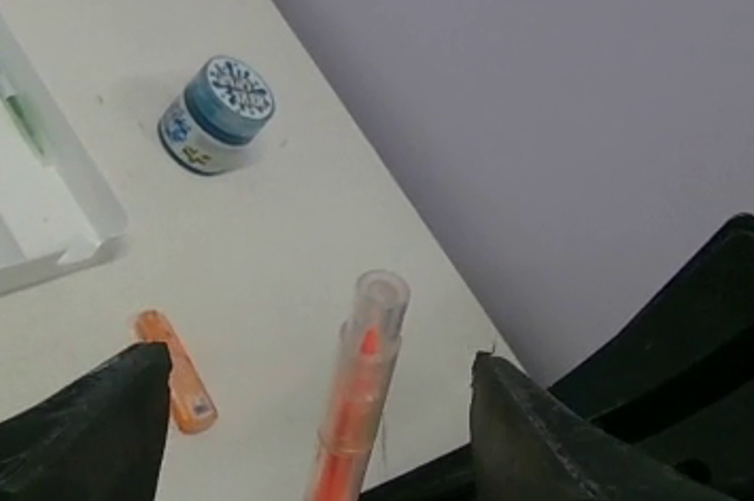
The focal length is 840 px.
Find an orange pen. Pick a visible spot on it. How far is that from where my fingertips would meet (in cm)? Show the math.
Where the fingertips would meet: at (314, 368), depth: about 14.9 cm
Orange pen: at (190, 404), depth: about 52.1 cm
Ahead = object depth - fingertip depth = 52.1 - 14.9 = 37.2 cm
Right of the fingertips: about -9.3 cm
Down from the fingertips: about 6.4 cm
Total distance = sqrt(ahead^2 + right^2 + down^2) = sqrt(37.2^2 + (-9.3)^2 + 6.4^2) = 38.9 cm
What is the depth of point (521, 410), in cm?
10.8
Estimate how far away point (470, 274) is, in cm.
87.0
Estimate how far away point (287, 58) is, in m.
0.832
